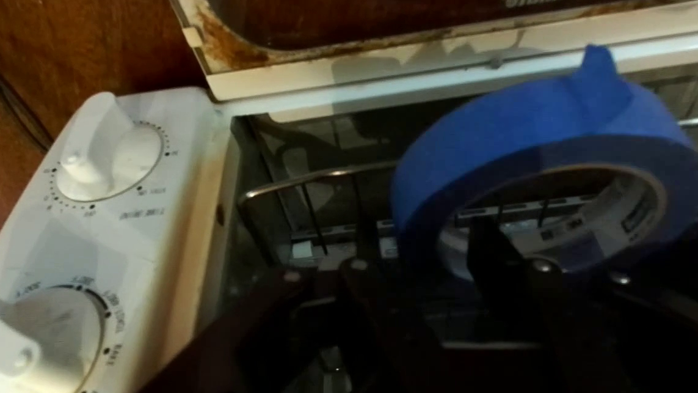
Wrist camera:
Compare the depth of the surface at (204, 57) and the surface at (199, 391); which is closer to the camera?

The surface at (199, 391)

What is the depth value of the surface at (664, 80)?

About 8.8 inches

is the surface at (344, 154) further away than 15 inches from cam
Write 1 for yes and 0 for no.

0

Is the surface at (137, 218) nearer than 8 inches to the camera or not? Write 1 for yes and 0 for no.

1

